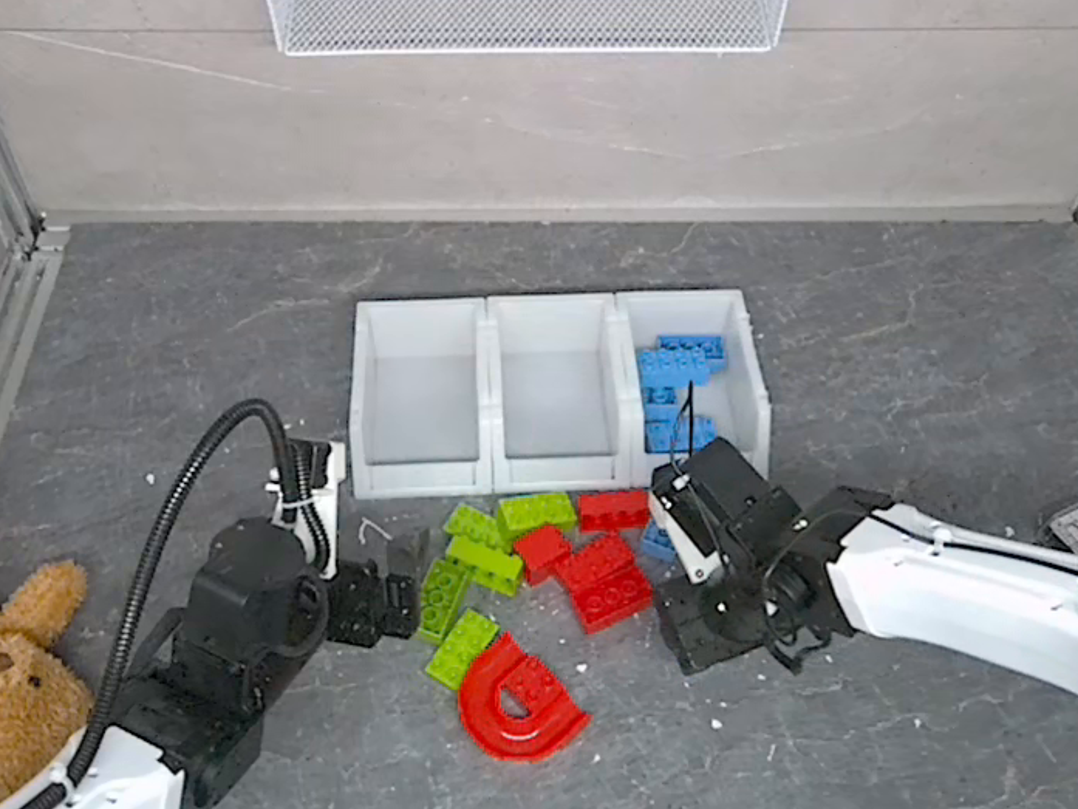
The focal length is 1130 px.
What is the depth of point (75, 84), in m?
1.13
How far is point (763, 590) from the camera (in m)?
0.67
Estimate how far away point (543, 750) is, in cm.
86.8
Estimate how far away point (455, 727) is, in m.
0.88
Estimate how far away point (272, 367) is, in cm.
111.1
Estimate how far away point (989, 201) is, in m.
1.27
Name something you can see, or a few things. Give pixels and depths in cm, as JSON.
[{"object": "red arch lego piece", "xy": [515, 706], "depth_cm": 88.8}, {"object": "green lego brick flat", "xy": [464, 523], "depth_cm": 98.9}, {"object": "red lego brick square", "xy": [542, 551], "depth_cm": 95.2}, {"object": "green lego brick small", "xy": [449, 664], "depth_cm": 90.3}, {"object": "green lego brick long", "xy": [497, 566], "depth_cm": 94.3}, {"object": "green lego brick", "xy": [517, 515], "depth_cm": 96.8}]
